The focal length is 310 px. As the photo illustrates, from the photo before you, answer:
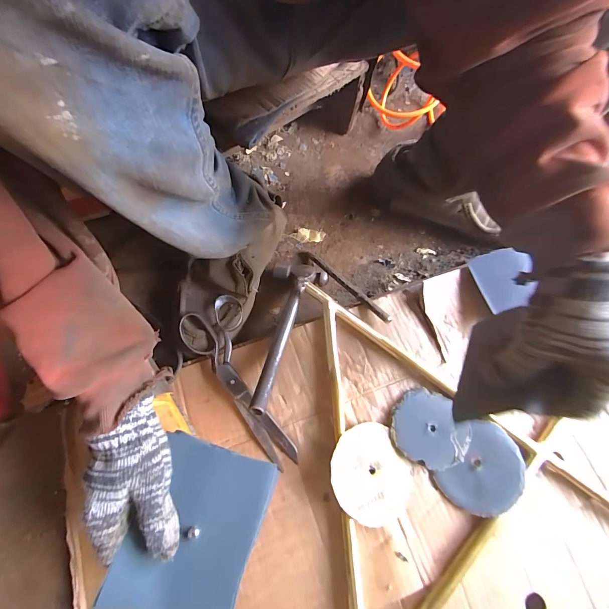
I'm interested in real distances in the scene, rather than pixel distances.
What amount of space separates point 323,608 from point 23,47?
0.502 metres

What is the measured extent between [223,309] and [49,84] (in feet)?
1.088

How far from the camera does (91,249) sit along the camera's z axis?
10.58 inches

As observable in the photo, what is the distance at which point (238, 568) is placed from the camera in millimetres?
287

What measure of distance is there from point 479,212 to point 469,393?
0.996 feet

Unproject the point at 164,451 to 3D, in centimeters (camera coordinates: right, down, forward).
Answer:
(-13.4, 14.0, 30.0)

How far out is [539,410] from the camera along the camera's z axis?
0.277 m

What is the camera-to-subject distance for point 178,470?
315 mm

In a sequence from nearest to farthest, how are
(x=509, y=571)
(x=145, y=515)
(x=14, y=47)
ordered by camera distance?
(x=14, y=47) → (x=145, y=515) → (x=509, y=571)

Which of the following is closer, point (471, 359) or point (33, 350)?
point (33, 350)

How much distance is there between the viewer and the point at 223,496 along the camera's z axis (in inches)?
12.29

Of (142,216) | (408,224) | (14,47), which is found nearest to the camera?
(14,47)

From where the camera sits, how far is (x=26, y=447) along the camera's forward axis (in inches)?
15.60

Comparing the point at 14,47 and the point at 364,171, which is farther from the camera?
the point at 364,171

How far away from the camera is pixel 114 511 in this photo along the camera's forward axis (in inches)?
10.81

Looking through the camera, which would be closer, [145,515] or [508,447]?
[145,515]

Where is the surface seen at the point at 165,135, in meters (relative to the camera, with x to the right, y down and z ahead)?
(-0.088, -0.107, 0.199)

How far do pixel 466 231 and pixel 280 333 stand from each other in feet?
1.144

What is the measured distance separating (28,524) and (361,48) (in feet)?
2.203

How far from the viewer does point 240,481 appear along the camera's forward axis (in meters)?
0.319

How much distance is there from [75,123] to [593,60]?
337 millimetres

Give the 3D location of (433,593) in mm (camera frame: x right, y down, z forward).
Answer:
(142, 317, 343)

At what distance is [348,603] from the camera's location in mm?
341
